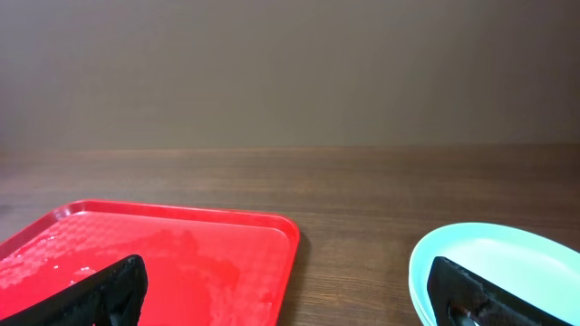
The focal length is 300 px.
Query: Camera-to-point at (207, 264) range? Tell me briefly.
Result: 0.350 meters.
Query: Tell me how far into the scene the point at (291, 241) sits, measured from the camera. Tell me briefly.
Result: Estimated at 0.371 meters.
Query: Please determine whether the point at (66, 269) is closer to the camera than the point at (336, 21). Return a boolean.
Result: True
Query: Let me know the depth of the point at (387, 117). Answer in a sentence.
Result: I'd estimate 0.580 meters.
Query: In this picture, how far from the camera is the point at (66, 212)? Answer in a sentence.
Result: I'd say 0.471 meters.
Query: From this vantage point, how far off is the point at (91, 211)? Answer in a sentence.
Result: The camera is 0.475 meters from the point at (91, 211).
